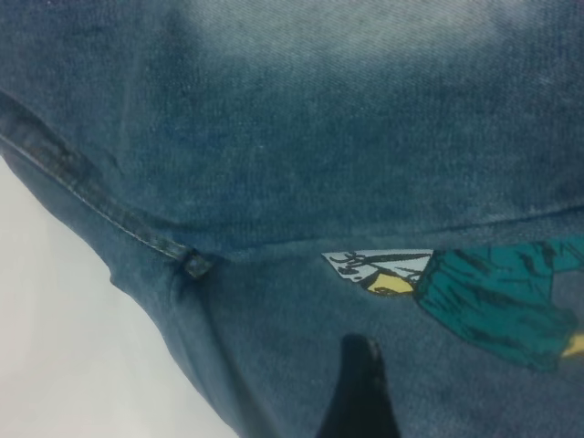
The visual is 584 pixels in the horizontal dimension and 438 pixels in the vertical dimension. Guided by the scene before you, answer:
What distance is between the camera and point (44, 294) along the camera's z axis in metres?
0.300

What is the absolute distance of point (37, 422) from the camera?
300 millimetres

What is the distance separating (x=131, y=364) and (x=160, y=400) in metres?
0.023

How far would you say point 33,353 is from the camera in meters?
0.302

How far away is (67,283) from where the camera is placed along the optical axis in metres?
0.294

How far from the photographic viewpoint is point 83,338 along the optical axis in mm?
289

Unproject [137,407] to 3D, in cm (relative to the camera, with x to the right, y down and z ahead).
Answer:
(-7.4, 9.0, 27.5)

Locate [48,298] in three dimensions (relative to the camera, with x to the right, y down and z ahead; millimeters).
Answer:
(-127, 40, 298)

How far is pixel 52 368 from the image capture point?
0.969ft

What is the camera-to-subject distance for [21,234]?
1.009 ft

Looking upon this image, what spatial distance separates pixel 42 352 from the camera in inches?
11.76

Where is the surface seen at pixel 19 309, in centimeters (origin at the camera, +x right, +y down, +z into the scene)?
(-14.7, 4.7, 30.7)

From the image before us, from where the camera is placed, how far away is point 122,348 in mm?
280
